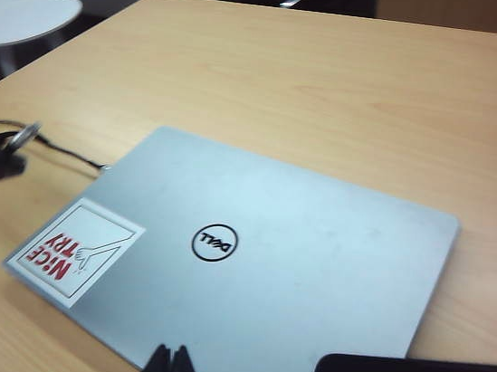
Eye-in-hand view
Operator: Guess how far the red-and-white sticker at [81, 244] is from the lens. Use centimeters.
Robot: 36.9cm
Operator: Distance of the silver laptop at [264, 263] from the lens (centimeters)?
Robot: 32.4cm
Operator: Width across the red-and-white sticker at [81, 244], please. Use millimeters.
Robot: 90mm
